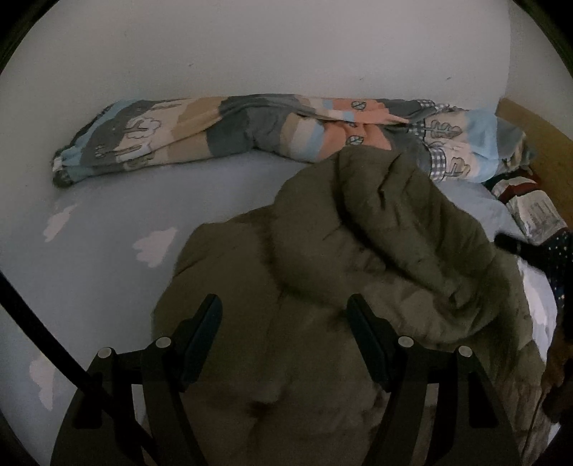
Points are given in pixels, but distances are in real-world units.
Euclidean distance the spot at [291, 143] to the spot at [376, 232]: 35.9 centimeters
the spot at [370, 226] distance from lens: 18.1 centimeters
the spot at [291, 143] depth (from camera): 46.3 centimeters
camera depth of the spot at [188, 247]: 22.9 centimeters
which farther the spot at [209, 417] vs the spot at [376, 232]: the spot at [376, 232]
